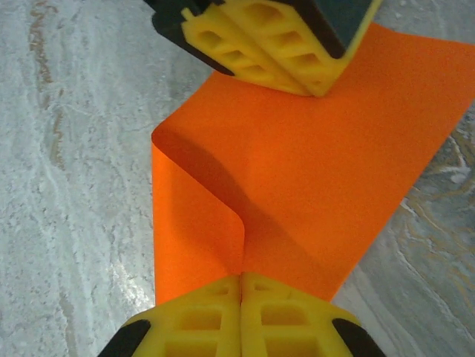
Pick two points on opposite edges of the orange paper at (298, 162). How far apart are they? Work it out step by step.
Real span: about 11.0 cm
Edges: (153, 165), (429, 160)
Span in pixels = sqrt((429 - 153)^2 + (165 - 160)^2) = 276 px
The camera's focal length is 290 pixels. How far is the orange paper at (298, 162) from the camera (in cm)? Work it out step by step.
Distance from the camera = focal length * real span / span in pixels = 290 * 11.0 / 276 = 11.6 cm
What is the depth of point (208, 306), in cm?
7.1
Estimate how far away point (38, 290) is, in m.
0.13
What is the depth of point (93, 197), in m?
0.14
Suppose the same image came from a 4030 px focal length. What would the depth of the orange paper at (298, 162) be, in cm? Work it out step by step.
Distance from the camera = focal length * real span / span in pixels = 4030 * 11.0 / 276 = 160.6 cm
